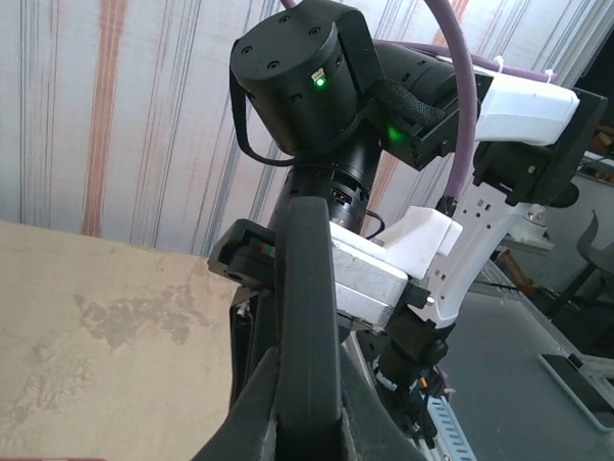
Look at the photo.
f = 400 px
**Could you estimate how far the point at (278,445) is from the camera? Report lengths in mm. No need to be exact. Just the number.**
64

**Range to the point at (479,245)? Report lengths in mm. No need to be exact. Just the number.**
492

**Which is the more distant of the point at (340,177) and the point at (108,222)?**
point at (108,222)

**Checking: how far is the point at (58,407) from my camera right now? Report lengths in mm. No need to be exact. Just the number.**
424

